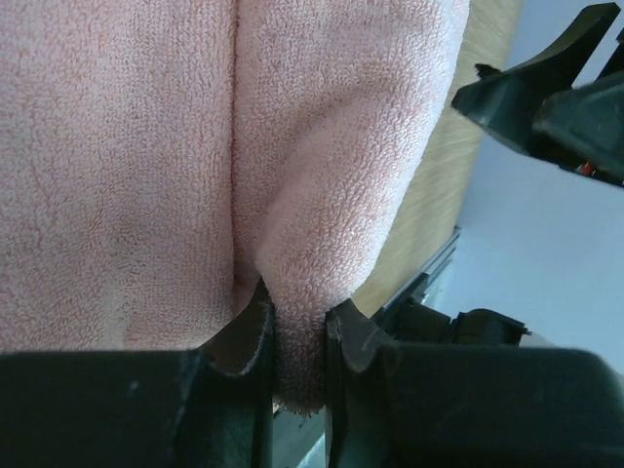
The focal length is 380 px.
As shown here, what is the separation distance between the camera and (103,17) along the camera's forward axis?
0.106 meters

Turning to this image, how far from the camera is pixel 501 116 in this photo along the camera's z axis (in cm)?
25.4

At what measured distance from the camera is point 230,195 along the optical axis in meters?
0.149

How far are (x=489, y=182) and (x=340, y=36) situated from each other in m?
0.646

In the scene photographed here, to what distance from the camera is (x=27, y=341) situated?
10.6 centimetres

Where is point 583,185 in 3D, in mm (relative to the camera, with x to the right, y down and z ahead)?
(443, -82, 619)

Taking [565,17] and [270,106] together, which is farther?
[565,17]

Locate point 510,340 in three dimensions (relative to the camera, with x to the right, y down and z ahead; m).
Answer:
(0.227, 0.120, 0.436)

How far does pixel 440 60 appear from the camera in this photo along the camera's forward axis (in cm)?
12.6

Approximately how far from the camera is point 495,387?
0.032 meters

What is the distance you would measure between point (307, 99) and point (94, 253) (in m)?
0.087

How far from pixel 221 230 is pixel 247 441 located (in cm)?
9.7

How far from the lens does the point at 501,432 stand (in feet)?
0.097

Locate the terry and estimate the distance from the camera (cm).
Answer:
(331, 146), 12.6 cm

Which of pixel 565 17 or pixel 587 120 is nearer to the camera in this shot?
pixel 587 120

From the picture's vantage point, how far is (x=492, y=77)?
243 millimetres

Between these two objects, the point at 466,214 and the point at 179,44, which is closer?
the point at 179,44

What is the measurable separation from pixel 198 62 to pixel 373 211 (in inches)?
3.03
